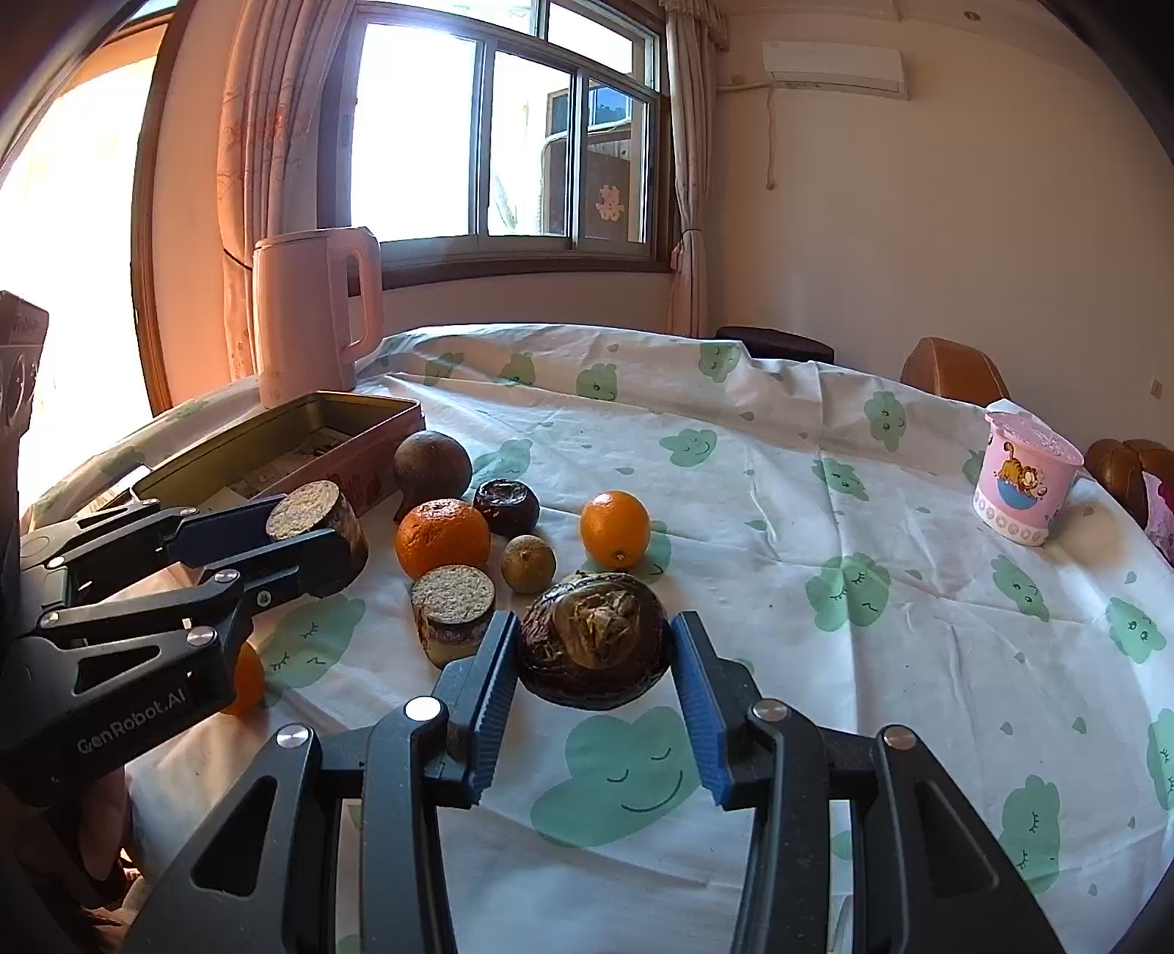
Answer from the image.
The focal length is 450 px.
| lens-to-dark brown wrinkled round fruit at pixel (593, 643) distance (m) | 0.102 |
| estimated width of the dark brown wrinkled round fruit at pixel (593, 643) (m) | 0.038 |
